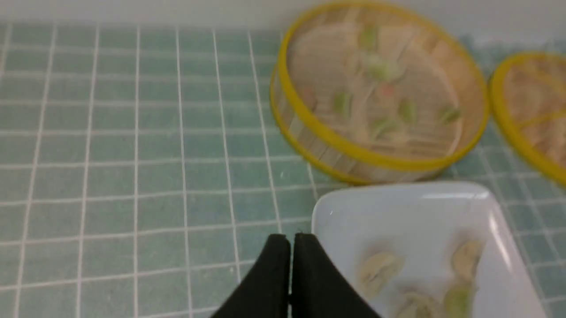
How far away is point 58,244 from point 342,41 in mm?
393

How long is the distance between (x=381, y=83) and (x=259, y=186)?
7.80 inches

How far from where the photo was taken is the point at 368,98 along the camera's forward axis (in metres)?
0.476

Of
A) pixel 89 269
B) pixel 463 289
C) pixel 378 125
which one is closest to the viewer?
pixel 89 269

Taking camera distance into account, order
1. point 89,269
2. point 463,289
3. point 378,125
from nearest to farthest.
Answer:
point 89,269
point 463,289
point 378,125

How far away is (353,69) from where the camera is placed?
49.4 cm

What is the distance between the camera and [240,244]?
399mm

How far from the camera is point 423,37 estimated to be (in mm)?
533

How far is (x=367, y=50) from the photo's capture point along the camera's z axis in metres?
0.511

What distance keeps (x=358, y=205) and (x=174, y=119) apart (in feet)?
0.743

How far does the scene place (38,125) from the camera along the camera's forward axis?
415 mm

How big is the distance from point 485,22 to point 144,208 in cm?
56.9

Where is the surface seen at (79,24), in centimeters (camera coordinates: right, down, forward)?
(-24.9, -17.1, 48.9)

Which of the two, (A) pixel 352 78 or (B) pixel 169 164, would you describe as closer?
(B) pixel 169 164

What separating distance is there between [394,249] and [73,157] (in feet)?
1.126

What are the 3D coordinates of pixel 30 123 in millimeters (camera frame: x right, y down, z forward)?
(-262, -43, 414)

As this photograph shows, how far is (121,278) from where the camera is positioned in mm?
363

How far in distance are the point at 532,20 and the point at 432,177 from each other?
0.374 meters

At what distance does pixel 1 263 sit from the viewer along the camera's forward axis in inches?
13.72

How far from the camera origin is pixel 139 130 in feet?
1.432

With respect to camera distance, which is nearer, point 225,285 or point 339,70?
point 225,285

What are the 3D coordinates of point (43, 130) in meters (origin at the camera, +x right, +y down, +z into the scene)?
(-0.248, -0.035, 0.414)

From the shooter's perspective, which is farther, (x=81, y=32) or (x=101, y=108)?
(x=81, y=32)
